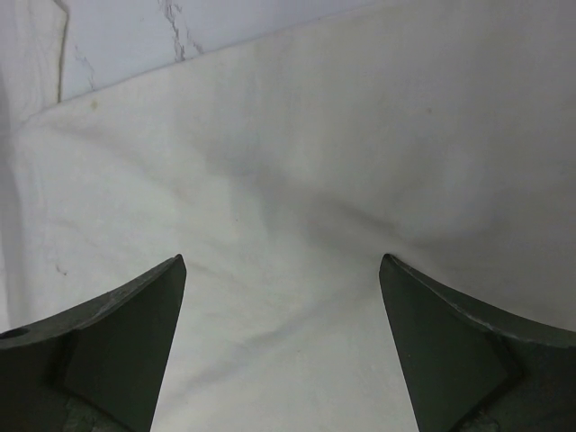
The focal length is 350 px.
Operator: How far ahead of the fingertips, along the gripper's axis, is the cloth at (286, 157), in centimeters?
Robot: 5.3
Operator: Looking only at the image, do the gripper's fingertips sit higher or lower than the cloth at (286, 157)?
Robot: Lower
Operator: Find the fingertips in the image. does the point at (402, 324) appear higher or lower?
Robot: Lower
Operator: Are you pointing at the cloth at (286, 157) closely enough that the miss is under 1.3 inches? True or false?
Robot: True
